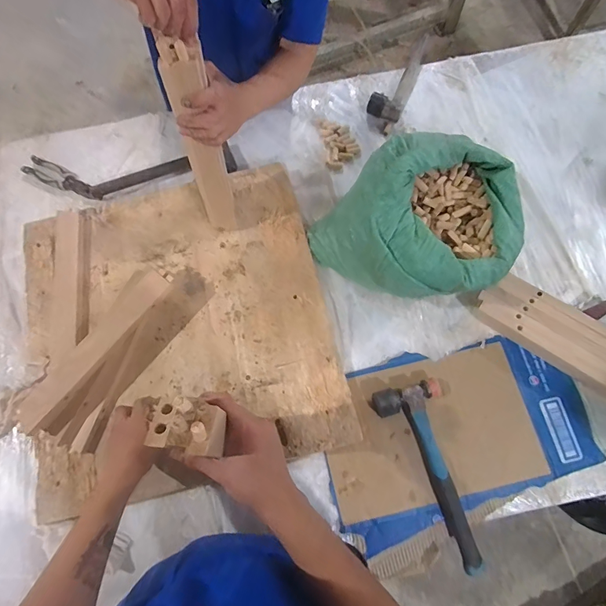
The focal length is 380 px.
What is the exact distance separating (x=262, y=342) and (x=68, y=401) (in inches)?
13.97

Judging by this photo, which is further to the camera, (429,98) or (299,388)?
(429,98)

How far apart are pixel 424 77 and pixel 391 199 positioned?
1.813 ft

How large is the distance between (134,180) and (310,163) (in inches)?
15.98

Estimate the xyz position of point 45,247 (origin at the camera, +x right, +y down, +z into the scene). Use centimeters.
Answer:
(-55.1, -12.0, 81.2)

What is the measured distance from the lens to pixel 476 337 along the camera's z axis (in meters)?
0.761

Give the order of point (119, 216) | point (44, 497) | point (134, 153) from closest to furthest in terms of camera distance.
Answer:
point (44, 497) < point (119, 216) < point (134, 153)

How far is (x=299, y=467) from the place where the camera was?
0.700m

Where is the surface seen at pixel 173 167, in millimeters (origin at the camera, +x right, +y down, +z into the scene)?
(-300, -315, 880)

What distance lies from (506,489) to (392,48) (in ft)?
6.983

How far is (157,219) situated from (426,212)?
0.547 metres

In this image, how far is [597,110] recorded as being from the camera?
3.040ft

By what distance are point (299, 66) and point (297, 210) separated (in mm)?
263

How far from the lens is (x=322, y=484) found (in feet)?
2.267

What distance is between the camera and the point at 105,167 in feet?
2.948

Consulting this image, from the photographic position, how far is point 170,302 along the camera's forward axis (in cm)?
76.9

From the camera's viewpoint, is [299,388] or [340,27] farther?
[340,27]

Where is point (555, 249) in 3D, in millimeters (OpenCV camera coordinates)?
(544, -114, 818)

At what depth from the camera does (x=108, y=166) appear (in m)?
0.899

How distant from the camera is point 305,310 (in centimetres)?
75.4

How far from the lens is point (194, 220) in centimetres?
80.6

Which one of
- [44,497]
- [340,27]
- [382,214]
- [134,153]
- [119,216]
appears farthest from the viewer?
[340,27]
